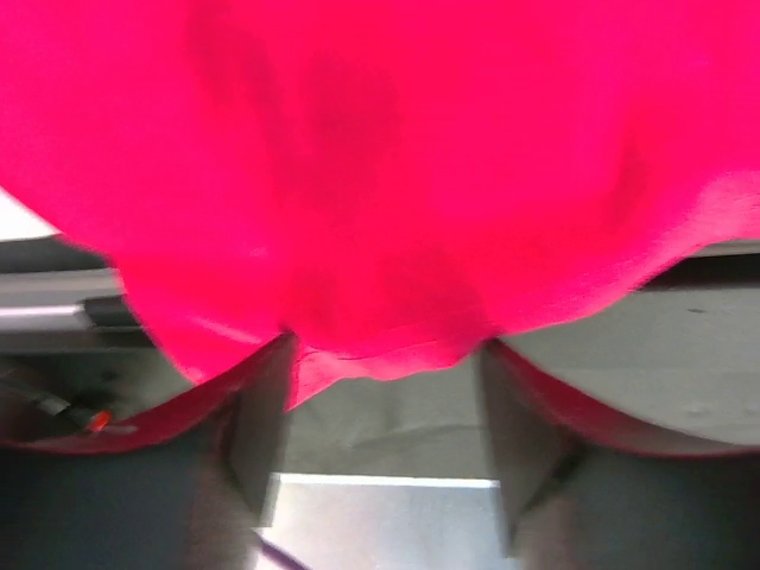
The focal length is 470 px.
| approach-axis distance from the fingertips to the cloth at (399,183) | 1 centimeter |
